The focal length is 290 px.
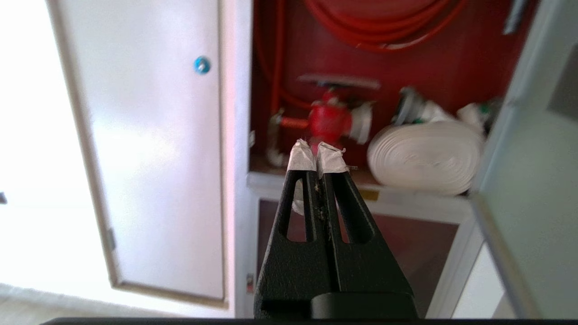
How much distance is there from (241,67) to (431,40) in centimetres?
48.1

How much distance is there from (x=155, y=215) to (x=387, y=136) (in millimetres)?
965

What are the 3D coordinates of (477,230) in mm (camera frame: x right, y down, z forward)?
(486, 169, 776)

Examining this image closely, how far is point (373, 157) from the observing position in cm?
78.6

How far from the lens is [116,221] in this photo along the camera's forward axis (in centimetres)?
125.9

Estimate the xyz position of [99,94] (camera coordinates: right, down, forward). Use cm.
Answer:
(-67.9, -25.2, 103.0)

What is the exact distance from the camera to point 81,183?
1.166m

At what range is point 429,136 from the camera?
743 millimetres

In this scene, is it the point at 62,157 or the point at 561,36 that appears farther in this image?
the point at 62,157

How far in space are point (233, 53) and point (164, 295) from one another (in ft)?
3.879

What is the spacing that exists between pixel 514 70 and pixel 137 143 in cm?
114.7

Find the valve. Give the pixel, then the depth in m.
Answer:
[329, 120], 0.760 m

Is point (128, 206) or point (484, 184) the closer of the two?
point (484, 184)

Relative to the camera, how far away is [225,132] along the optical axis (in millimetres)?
1021

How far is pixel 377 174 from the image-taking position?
793 mm

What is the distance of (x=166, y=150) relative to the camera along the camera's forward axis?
108.1 cm

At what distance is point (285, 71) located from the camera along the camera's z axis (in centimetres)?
83.2
